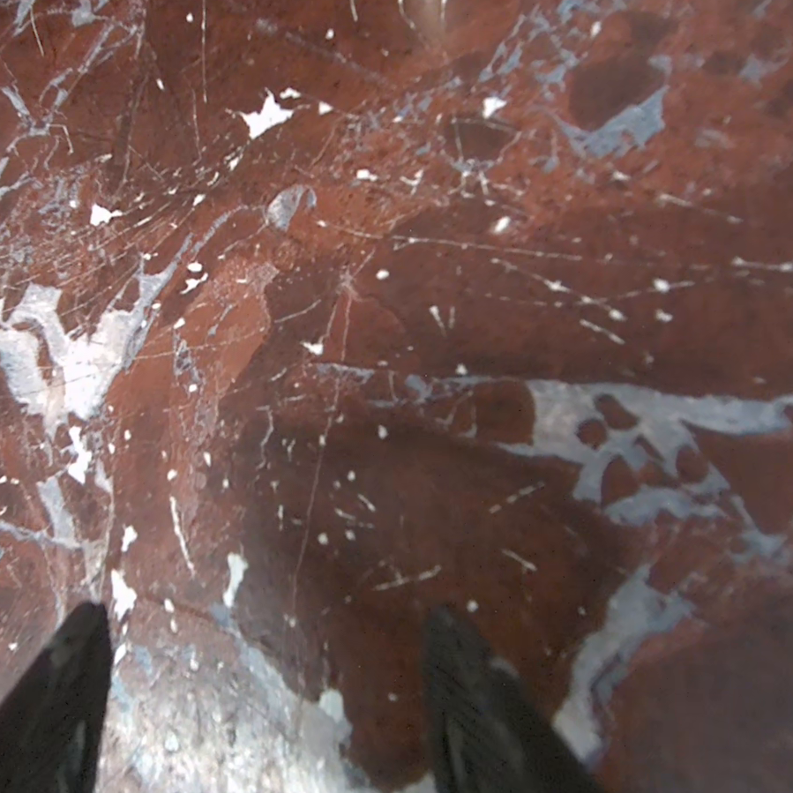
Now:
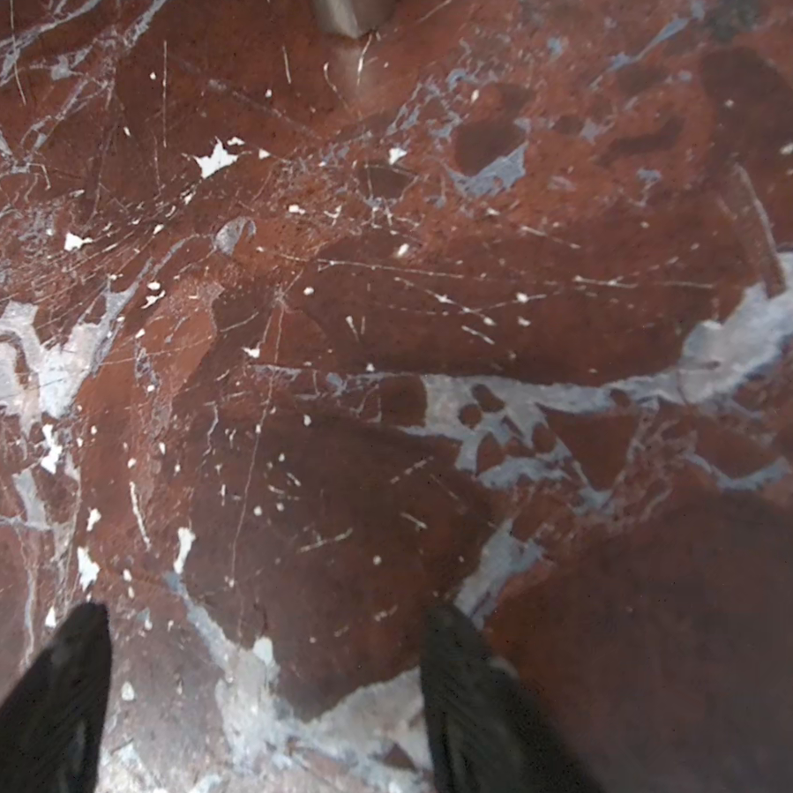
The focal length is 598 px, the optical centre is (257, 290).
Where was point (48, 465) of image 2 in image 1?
[76, 473]
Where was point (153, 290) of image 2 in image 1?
[194, 272]
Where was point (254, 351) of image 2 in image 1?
[316, 347]
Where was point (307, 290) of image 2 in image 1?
[380, 274]
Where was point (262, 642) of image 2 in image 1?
[330, 695]
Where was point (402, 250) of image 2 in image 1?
[501, 225]
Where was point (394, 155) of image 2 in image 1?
[490, 107]
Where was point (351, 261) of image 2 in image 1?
[436, 238]
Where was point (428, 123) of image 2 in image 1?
[534, 66]
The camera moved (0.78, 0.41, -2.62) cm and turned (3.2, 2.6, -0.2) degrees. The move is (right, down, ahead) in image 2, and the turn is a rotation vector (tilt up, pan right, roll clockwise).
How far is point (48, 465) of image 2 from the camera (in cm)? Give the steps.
Same point in image 1: (76, 473)
Lens distortion: small, but non-square pixels can throw off triangulation
Depth by eye ≈ 16.9 cm
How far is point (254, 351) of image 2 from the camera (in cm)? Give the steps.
Same point in image 1: (316, 347)
Lens distortion: small
Corrected for the turn = (316, 347) rotated by (-3.2, -2.6, 0.2) degrees = (289, 381)
Parallax in x = 289 - 254 = 35 px
Pixels from centre = 289 - 257 = 32 px
Depth = (focal length · move right - pixels from centre · move ahead) / parallax = (598 · 0.78 - 32 · (-2.62)) / 35 = (466.44 - (-83.84)) / 35 = 550.28 / 35 = 15.7 cm
